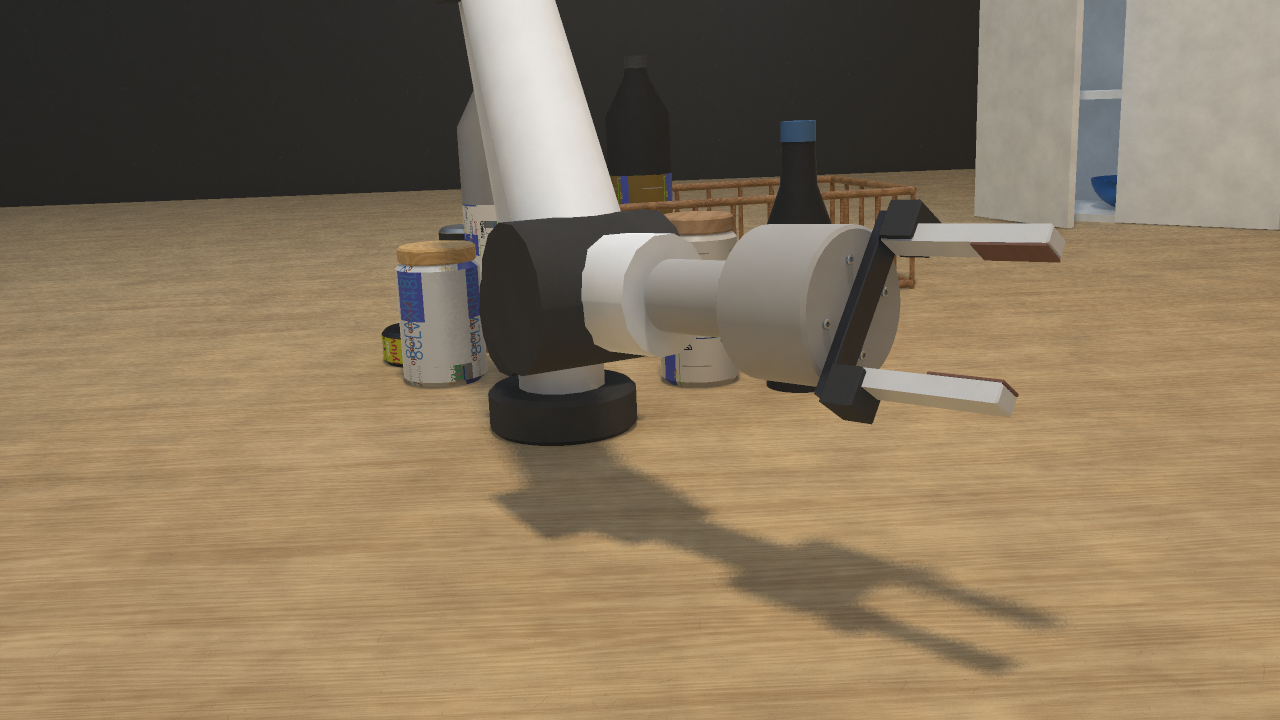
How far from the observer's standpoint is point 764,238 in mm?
553

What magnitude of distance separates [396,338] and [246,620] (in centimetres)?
57.5

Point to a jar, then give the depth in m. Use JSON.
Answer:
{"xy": [440, 313], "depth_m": 1.040}

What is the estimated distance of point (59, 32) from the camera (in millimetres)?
3472

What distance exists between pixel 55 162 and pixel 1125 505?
3626 millimetres

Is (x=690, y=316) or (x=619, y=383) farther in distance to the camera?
(x=619, y=383)

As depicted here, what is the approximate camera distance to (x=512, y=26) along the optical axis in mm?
790

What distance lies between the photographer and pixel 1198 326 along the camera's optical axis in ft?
3.924

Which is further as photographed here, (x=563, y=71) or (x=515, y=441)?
(x=515, y=441)

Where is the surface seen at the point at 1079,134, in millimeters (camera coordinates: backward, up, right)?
(-2360, 466, 908)

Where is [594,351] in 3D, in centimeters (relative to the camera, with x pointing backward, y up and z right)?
(-66.0, 0.5, -2.6)

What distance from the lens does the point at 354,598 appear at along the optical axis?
610 millimetres

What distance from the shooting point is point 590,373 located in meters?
0.887

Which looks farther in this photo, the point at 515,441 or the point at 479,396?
the point at 479,396

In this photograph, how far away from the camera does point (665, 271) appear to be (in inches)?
24.19

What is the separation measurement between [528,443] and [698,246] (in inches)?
9.58

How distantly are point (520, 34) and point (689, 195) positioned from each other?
2.274m

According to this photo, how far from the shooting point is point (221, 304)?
5.177ft
